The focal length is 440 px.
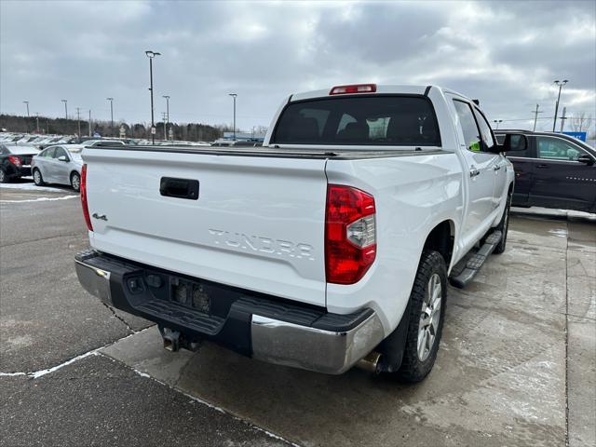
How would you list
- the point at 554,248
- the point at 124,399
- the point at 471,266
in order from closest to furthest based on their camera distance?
the point at 124,399
the point at 471,266
the point at 554,248

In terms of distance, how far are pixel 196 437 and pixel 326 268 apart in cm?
131

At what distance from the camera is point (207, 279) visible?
2420 mm

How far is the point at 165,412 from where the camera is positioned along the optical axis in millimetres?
2705

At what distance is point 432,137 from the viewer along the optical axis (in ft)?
12.1

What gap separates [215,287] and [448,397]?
1.71 meters

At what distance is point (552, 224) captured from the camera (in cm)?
946

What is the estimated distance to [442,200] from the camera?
2.86 metres

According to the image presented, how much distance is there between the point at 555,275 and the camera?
5.61 metres

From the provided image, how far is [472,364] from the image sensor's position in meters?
3.30

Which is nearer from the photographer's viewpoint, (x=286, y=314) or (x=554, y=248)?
(x=286, y=314)

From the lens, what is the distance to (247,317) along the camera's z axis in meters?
2.13

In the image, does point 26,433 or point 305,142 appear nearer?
point 26,433

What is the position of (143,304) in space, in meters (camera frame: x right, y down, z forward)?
(-0.92, 0.49, 2.63)

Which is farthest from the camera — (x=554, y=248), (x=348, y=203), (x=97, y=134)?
(x=97, y=134)

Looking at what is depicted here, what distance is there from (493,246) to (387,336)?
9.73 feet

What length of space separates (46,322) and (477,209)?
13.2 ft

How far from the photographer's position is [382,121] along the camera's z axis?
397 cm

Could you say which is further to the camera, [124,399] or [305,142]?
[305,142]

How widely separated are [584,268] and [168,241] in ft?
18.9

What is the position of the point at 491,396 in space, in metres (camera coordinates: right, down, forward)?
(1.28, 1.14, 2.90)

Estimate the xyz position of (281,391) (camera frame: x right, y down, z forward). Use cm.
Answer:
(-11, 113, 295)

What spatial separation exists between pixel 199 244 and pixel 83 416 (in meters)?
1.31
